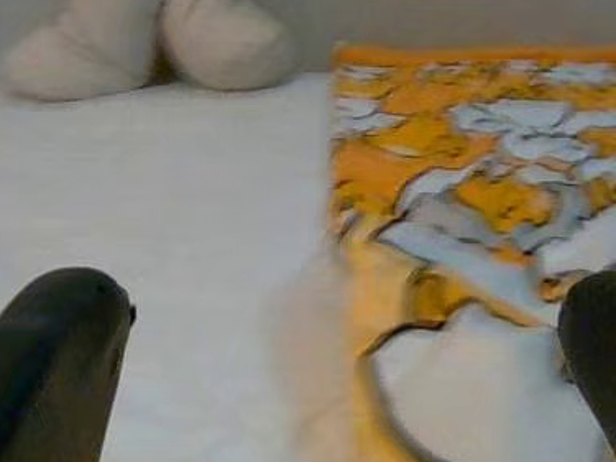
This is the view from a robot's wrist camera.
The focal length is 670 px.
Q: The spot at x=128, y=64 is how far from the spot at x=505, y=401, in centimetres? Leave out the unit.
A: 93.6
Q: What's the z-distance of the spot at x=390, y=425 from the camera, in centimetres? Leave out the unit.
A: 29.8
Q: Less than 15 cm between the lens and the spot at x=2, y=428? (Y/N)
A: Y
